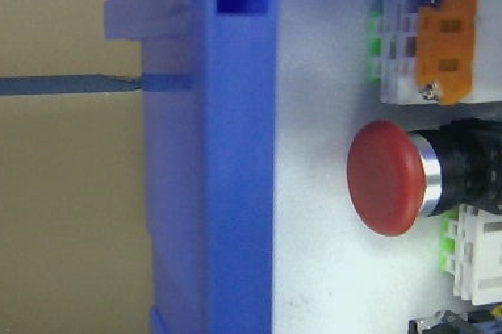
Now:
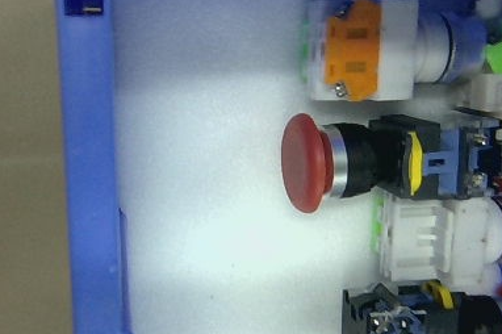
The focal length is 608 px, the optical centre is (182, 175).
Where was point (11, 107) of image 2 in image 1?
out of view
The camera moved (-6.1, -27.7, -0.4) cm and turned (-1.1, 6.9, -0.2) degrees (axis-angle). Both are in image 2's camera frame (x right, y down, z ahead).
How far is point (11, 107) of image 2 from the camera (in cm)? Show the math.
Same point in image 1: out of view, so can't triangulate
Estimated depth ≈ 26.2 cm
